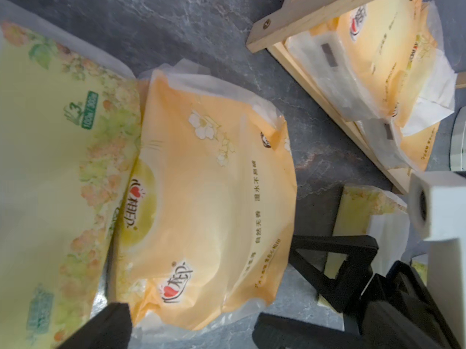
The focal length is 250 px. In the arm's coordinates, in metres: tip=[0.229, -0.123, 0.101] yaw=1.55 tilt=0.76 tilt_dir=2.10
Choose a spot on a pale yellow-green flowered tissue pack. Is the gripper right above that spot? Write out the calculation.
Pale yellow-green flowered tissue pack: at (17, 186)
Going straight down, the gripper lands at: (189, 272)
Error right in the image ≈ -0.063 m
Error up in the image ≈ 0.047 m
Image right, in the arm's axes = (cos(yaw), sin(yaw)) = (cos(1.55), sin(1.55)) = (0.021, 1.000)
Image up, in the arm's axes = (-sin(yaw), cos(yaw)) = (-1.000, 0.021)
Move = error right × image right + error up × image up = -0.063 × (0.021, 1.000) + 0.047 × (-1.000, 0.021) = (-0.048, -0.062) m
Target = tip + move = (0.229, -0.123) + (-0.048, -0.062) = (0.181, -0.185) m
Length of the move = √((-0.048)² + (-0.062)²) = 0.078 m
Lined up (within 0.02 m)? 0.078 ≥ 0.02, so no
